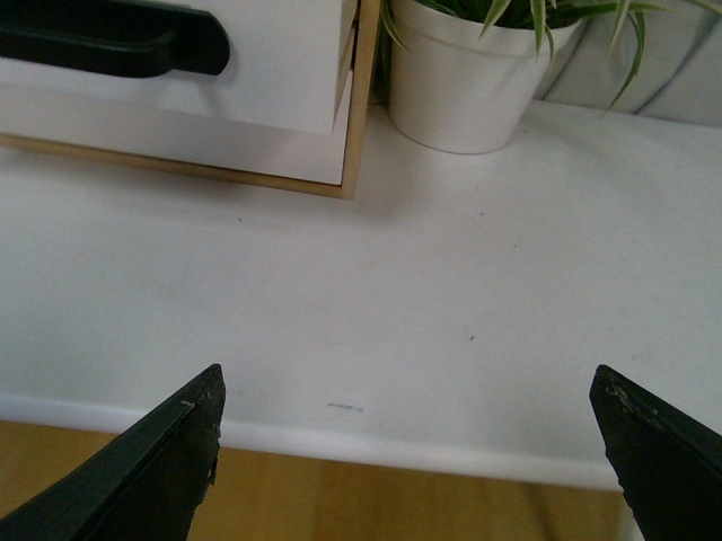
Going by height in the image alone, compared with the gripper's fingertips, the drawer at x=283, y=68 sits higher.
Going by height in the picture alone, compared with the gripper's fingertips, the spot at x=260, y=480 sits lower.
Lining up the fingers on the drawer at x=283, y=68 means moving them 1.8 inches to the left and 1.9 inches up.
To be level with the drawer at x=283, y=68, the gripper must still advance 6.4 inches.
